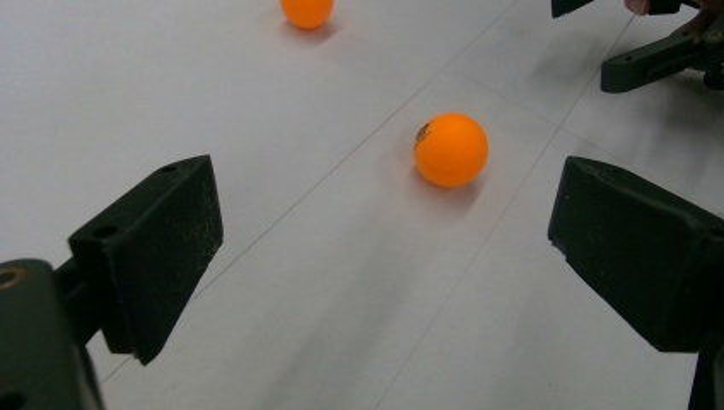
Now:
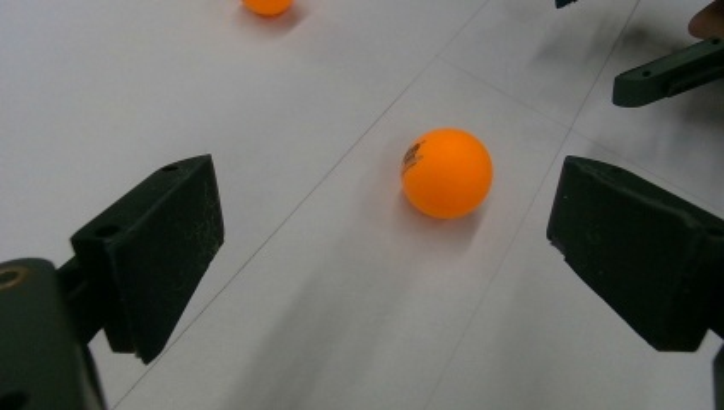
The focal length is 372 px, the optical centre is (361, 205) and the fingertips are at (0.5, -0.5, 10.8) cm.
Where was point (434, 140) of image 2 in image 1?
[441, 120]
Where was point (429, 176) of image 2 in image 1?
[436, 148]
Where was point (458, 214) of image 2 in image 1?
[458, 183]
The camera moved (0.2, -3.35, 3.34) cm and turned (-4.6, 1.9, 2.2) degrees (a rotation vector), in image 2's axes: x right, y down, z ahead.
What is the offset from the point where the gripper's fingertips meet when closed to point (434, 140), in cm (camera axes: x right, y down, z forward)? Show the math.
Match in image 1: (441, 120)
Lens distortion: small
Without the rotation = (441, 120) rotated by (4.6, -1.9, -2.2) degrees = (426, 86)
Parallax in y = 86 - 140 = -54 px
Pixels from centre = 86 - 205 = -119 px
Depth = (focal length * move down - pixels from centre * move ahead) / parallax = (372 * (-3.35) - (-119) * 3.34) / (-54) = (-1246.2 - (-397.46)) / (-54) = -848.74 / (-54) = 15.7 cm
Right of the camera = (x - centre x) * depth / focal length = (434 - 361) * 15.7 / 372 = 3.1 cm
Down from the camera = (y - centre y) * depth / focal length = (140 - 205) * 15.7 / 372 = -2.7 cm
Offset = (right, down, depth) - fingertips = (3.1, -2.7, 15.7) - (0.5, -0.5, 10.8) = (2.6, -2.2, 4.9) cm
Between the fingers? no
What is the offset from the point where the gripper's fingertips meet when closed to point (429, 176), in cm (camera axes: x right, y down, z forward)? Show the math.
Match in image 1: (436, 148)
Lens distortion: small
Without the rotation = (436, 148) rotated by (4.6, -1.9, -2.2) degrees = (421, 115)
Parallax in y = 115 - 176 = -61 px
Pixels from centre = 115 - 205 = -90 px
Depth = (focal length * move down - pixels from centre * move ahead) / parallax = (372 * (-3.35) - (-90) * 3.34) / (-61) = (-1246.2 - (-300.6)) / (-61) = -945.6 / (-61) = 15.5 cm
Right of the camera = (x - centre x) * depth / focal length = (429 - 361) * 15.5 / 372 = 2.8 cm
Down from the camera = (y - centre y) * depth / focal length = (176 - 205) * 15.5 / 372 = -1.2 cm
Offset = (right, down, depth) - fingertips = (2.8, -1.2, 15.5) - (0.5, -0.5, 10.8) = (2.3, -0.7, 4.7) cm
Between the fingers? no
